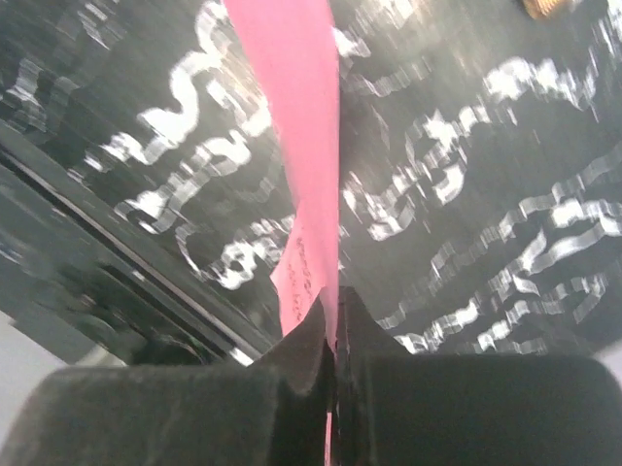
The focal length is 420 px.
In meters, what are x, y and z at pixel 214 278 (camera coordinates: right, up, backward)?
(-0.076, -0.036, -0.342)

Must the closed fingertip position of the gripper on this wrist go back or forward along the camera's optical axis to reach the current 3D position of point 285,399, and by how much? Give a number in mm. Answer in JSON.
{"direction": "back", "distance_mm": 111}

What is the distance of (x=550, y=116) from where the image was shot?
0.852 feet

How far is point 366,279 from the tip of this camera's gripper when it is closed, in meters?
0.184

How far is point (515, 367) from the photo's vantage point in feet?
0.106

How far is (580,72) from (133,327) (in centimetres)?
38.4

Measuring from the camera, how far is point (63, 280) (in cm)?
35.4

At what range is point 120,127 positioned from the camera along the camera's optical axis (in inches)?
11.46

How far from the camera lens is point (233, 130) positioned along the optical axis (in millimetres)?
285

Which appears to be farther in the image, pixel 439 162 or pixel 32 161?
pixel 32 161

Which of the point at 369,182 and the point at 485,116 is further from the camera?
the point at 369,182

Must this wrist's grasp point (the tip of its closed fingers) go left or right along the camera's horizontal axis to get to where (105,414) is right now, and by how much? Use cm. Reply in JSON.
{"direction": "left", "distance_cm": 2.5}

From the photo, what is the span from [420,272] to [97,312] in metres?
0.270

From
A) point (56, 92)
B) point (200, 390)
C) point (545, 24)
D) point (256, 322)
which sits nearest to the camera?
point (200, 390)

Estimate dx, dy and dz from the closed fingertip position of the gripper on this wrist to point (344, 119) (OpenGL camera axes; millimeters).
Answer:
(12, 94, -125)

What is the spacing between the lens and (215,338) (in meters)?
0.372

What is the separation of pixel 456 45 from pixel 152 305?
0.300 m

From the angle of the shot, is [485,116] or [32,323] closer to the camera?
[485,116]

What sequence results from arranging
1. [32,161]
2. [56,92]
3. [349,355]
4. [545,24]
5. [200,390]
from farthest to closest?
1. [32,161]
2. [56,92]
3. [545,24]
4. [349,355]
5. [200,390]

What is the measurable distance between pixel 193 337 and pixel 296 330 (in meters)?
0.290

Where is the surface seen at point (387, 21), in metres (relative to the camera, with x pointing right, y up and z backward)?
(0.045, 0.124, -0.245)

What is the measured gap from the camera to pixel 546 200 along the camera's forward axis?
0.286 m

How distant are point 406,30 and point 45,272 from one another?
0.327 m

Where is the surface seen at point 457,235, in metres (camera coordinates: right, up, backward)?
(0.109, -0.002, -0.304)

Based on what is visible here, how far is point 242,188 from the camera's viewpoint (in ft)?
0.996

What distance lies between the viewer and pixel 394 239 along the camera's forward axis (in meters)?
0.311

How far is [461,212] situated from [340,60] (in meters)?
0.133
